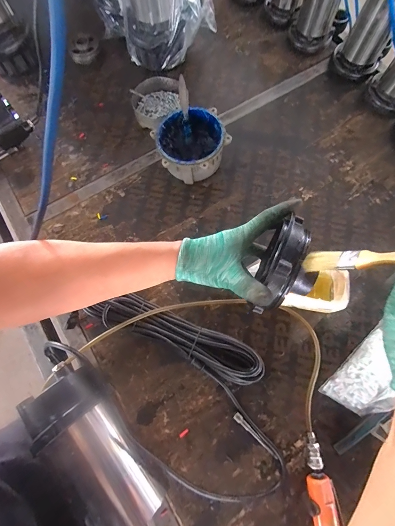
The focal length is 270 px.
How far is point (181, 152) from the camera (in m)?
0.580
